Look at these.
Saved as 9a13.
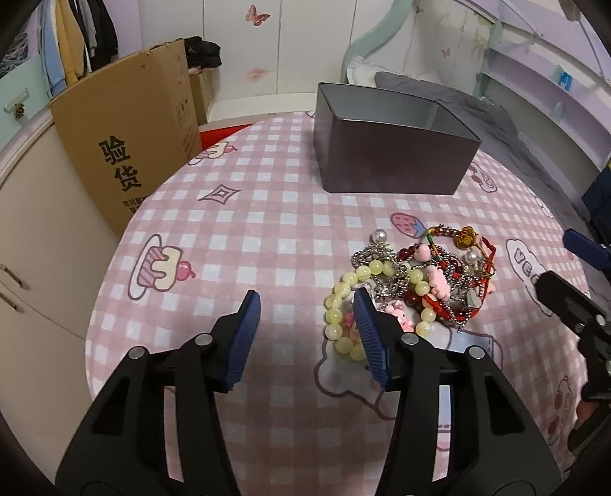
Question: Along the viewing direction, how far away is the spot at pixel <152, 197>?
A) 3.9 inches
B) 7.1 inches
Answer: B)

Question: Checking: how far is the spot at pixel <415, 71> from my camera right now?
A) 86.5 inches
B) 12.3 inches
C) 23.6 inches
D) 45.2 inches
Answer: D)

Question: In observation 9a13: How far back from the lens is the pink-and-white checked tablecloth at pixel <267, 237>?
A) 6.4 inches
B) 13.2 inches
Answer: A)

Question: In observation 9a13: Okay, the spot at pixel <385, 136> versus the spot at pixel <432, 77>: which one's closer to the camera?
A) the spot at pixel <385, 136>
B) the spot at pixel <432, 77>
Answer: A)

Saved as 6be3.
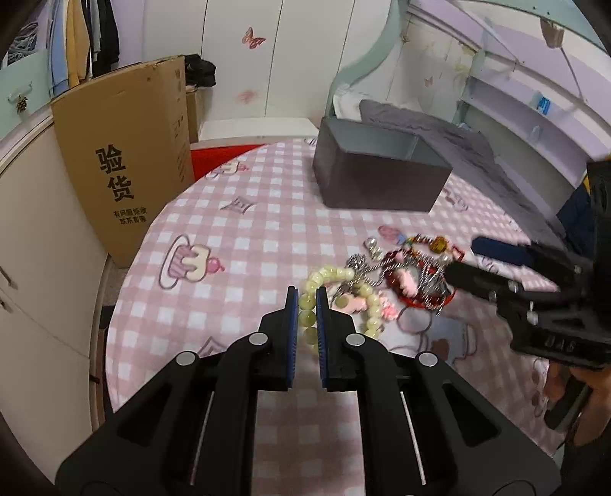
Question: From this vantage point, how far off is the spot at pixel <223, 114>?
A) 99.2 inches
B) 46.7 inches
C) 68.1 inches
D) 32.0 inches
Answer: B)

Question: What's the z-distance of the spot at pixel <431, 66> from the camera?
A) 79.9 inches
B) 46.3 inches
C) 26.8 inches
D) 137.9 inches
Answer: B)

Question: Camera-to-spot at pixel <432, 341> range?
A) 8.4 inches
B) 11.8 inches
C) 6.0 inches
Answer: C)

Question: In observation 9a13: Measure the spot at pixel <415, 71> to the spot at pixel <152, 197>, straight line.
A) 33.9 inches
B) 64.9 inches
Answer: B)

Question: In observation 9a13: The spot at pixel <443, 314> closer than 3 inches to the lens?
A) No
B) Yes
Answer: A)

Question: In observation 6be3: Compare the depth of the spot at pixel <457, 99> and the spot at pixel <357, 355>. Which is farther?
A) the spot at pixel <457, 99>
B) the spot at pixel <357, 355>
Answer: A)

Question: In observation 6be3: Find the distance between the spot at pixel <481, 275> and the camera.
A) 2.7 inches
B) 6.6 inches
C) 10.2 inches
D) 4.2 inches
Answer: D)

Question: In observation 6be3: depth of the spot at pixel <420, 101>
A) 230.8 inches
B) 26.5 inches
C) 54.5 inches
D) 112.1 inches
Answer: C)

